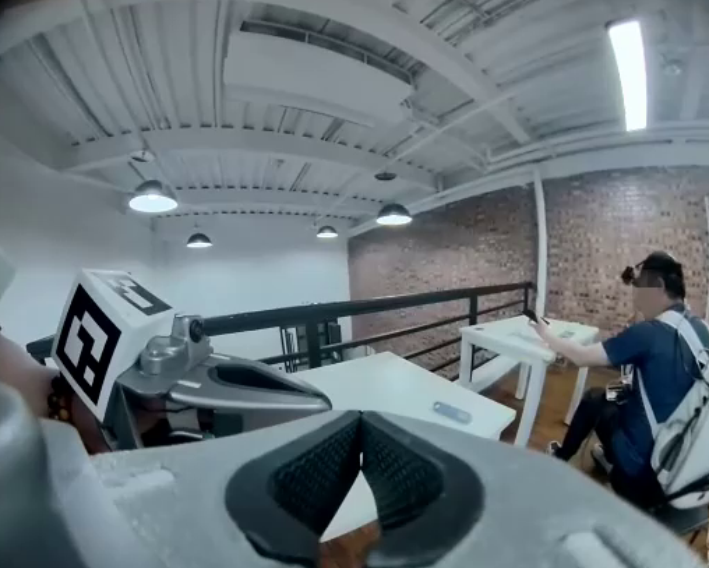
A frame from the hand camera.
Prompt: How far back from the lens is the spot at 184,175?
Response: 2.97 m

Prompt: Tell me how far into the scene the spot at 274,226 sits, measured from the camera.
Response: 6.06 m

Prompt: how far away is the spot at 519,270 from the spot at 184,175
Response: 5.67 m

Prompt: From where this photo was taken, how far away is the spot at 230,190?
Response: 3.90 m

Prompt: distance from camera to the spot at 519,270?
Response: 2.68 m

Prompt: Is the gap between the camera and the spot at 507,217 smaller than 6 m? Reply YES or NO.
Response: YES

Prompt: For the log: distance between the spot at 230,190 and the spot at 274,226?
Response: 2.17 m

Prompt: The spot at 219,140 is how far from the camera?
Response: 2.11 m

